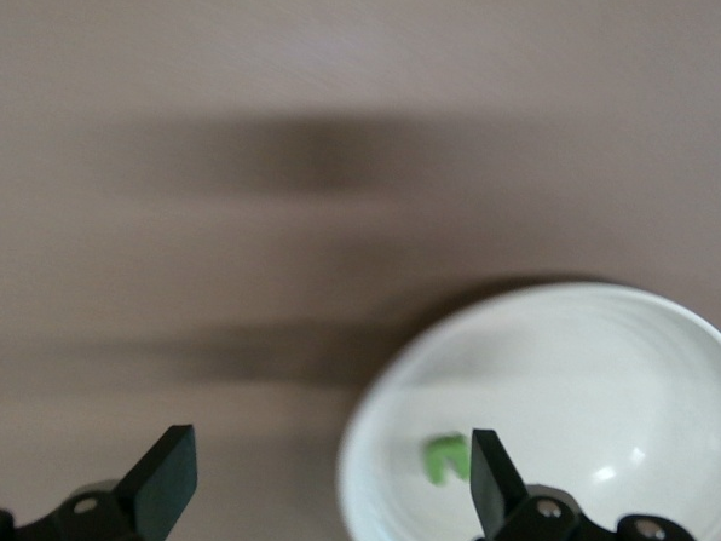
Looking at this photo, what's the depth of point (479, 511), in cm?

13.5cm.

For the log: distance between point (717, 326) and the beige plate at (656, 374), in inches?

1.5in.

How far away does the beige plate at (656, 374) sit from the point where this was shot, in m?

0.222m.

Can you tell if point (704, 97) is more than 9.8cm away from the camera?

Yes.

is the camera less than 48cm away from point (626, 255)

Yes.

